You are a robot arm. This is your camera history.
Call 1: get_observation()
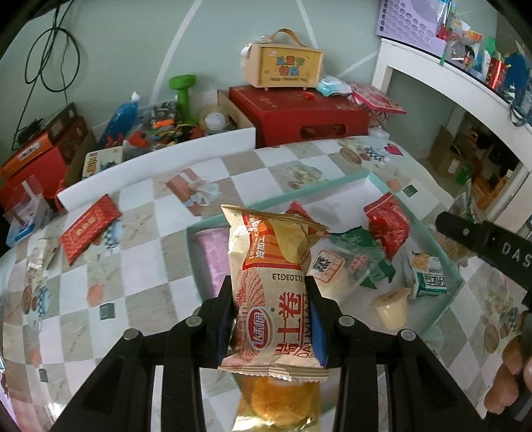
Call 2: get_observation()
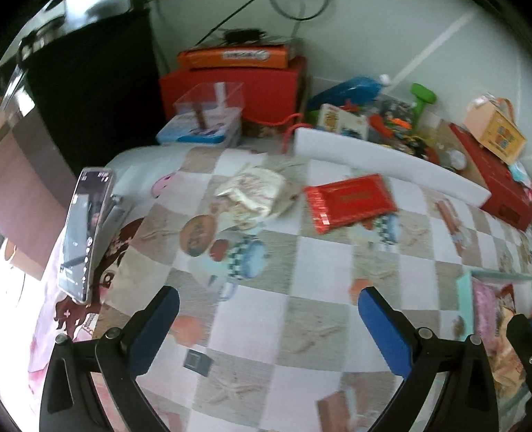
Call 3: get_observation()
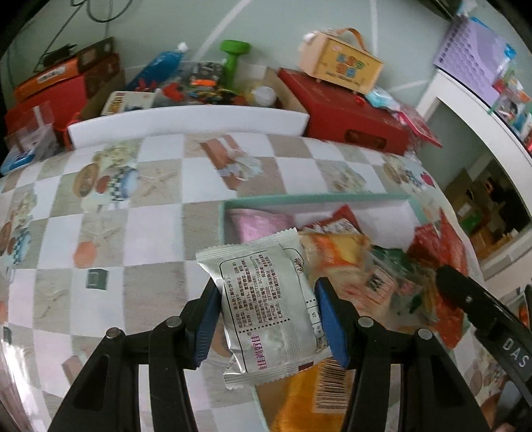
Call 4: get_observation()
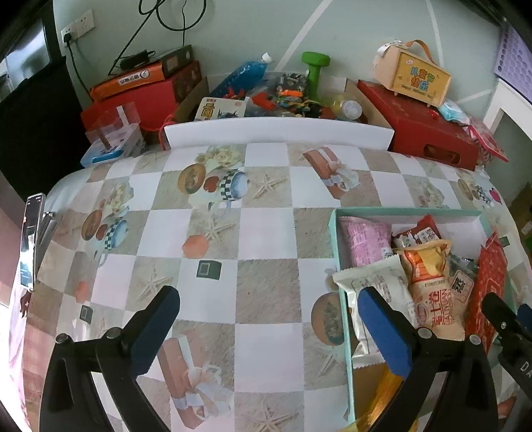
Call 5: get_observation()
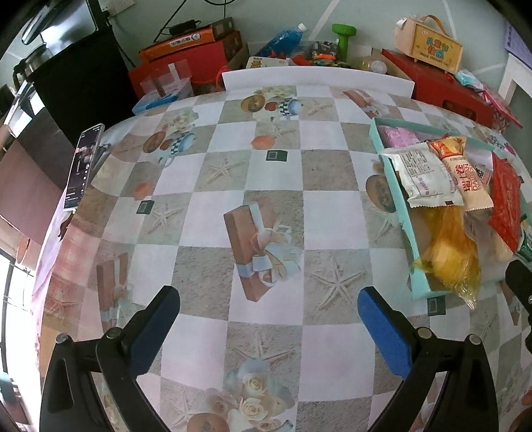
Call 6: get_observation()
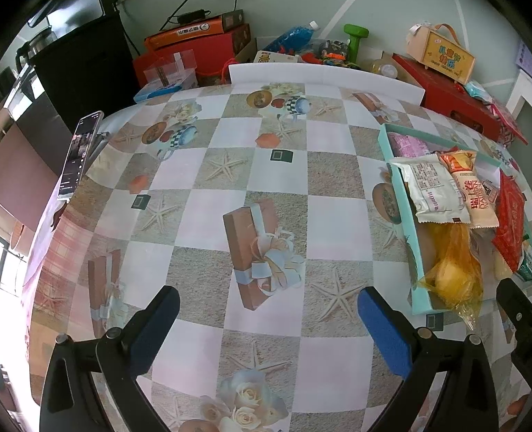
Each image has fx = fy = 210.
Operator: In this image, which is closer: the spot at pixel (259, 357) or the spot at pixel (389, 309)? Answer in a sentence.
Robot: The spot at pixel (389, 309) is closer.
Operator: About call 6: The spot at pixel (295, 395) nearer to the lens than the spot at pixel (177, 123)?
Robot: Yes.
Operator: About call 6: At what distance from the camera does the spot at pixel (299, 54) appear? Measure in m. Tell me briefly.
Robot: Close to 0.437 m.
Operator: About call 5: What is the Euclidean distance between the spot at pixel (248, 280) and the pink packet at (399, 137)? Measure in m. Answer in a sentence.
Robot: My estimate is 0.231 m.
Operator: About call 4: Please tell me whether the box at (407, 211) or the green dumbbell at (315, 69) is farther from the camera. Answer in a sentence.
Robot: The green dumbbell is the more distant one.
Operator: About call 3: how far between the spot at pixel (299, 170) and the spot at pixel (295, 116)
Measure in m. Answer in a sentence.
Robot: The distance is about 0.111 m.
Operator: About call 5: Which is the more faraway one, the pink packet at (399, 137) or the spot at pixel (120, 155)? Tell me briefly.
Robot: Farther: the spot at pixel (120, 155)
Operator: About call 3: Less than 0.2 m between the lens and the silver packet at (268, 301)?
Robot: Yes.
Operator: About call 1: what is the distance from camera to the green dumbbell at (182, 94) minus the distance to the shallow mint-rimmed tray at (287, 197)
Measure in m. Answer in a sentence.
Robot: My estimate is 0.199 m.
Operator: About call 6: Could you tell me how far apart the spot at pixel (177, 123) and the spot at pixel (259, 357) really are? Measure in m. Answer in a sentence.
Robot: It's about 0.325 m.
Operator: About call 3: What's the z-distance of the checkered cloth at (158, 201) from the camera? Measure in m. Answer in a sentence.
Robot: It's about 0.205 m away.
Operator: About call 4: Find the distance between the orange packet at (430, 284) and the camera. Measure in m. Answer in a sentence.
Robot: It's about 0.130 m away.
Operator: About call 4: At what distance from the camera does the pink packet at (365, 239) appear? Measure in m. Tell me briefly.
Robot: Roughly 0.185 m from the viewpoint.
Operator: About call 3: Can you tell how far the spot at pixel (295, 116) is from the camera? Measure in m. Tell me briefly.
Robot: Estimated at 0.319 m.
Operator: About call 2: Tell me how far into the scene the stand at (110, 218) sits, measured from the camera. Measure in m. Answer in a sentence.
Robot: It's roughly 0.231 m from the lens.
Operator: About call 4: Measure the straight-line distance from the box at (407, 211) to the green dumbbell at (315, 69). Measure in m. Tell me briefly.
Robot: Best guess: 0.436 m.
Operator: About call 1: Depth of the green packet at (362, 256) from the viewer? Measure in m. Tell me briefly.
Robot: 0.177 m or so.
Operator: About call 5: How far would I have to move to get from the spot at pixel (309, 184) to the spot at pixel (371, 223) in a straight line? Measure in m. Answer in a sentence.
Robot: I'd say 0.076 m.
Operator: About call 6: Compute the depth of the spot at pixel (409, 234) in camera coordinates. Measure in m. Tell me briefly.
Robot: Somewhere near 0.161 m.
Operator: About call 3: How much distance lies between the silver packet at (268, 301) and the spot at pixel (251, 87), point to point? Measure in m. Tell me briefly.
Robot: ~0.409 m
